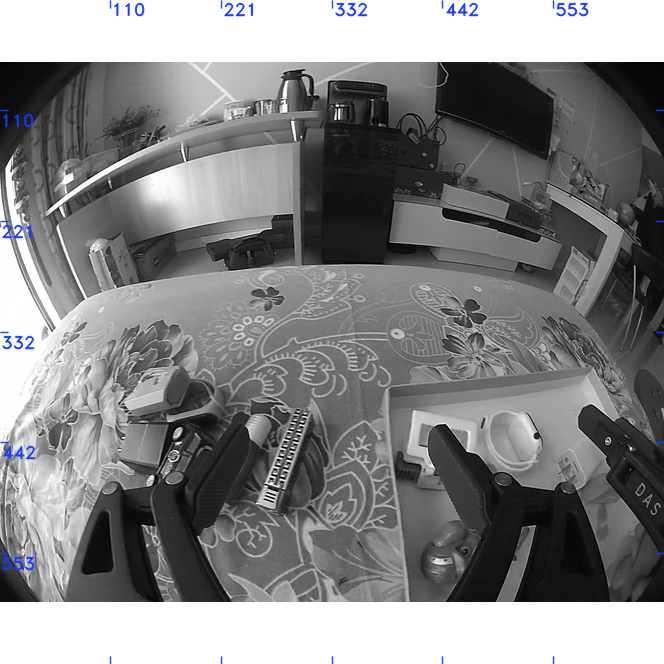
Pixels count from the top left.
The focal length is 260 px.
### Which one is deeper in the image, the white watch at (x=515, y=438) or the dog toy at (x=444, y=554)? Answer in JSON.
{"value": "white watch"}

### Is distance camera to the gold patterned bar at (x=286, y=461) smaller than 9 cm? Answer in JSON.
{"value": false}

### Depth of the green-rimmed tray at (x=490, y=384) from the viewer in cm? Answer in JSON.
{"value_cm": 19.6}

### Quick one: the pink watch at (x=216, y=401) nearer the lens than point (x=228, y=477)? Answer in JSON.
{"value": false}

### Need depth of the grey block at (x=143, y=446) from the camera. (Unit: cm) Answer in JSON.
{"value_cm": 14.2}

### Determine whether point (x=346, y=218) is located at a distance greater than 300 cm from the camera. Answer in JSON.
{"value": false}

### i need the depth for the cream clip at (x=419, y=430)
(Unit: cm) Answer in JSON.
{"value_cm": 16.2}

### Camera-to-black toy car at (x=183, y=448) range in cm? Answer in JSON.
{"value_cm": 14.3}

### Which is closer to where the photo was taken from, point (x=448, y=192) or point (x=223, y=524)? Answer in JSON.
{"value": "point (x=223, y=524)"}

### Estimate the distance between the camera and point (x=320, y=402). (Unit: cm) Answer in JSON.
{"value_cm": 21.2}

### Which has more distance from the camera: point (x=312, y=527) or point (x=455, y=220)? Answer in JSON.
{"value": "point (x=455, y=220)"}

